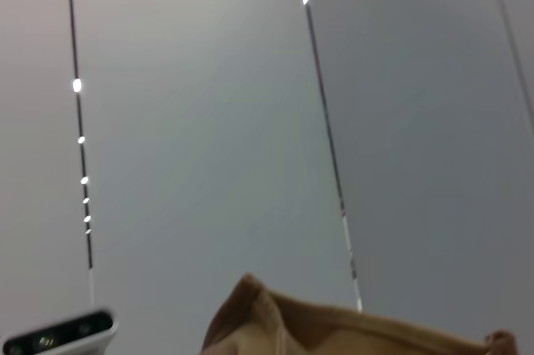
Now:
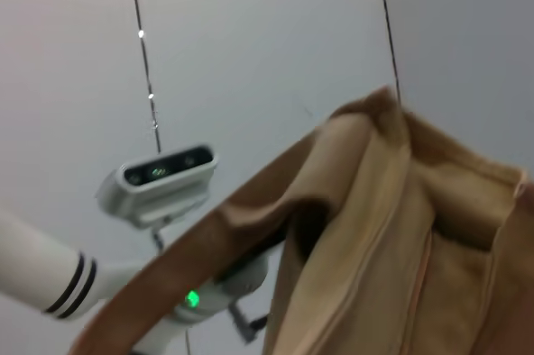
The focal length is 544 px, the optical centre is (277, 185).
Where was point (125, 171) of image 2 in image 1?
[5, 343]
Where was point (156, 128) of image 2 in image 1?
[91, 252]
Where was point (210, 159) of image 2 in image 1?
[109, 326]
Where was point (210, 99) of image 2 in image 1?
[151, 223]
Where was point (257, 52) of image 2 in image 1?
[203, 177]
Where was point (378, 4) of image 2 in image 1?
[323, 135]
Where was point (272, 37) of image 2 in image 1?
[219, 162]
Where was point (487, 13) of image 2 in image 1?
[423, 150]
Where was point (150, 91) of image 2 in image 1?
[88, 214]
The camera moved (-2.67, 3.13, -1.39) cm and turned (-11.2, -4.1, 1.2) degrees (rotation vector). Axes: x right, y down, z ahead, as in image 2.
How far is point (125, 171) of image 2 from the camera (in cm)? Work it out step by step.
Same point in image 1: (5, 343)
Lens distortion: small
Without the rotation = (5, 343) rotated by (11.2, 4.1, -1.2) degrees = (63, 234)
Disparity in y = 234 − 171 = 63 px
Pixels from centre = 234 − 185 = 49 px
Depth = (focal length × move down − pixels from centre × move ahead) / disparity = (544 × 3.13 − 49 × (-1.39)) / 63 = (1702.72 − (-68.11)) / 63 = 1770.83 / 63 = 28.1 cm
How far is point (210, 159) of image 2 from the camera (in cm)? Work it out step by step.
Same point in image 1: (109, 326)
Lens distortion: small
Without the rotation = (109, 326) rotated by (11.2, 4.1, -1.2) degrees = (157, 218)
Disparity in y = 218 − 159 = 59 px
Pixels from centre = 218 − 185 = 33 px
Depth = (focal length × move down − pixels from centre × move ahead) / disparity = (544 × 3.13 − 33 × (-1.39)) / 59 = (1702.72 − (-45.87)) / 59 = 1748.59 / 59 = 29.6 cm
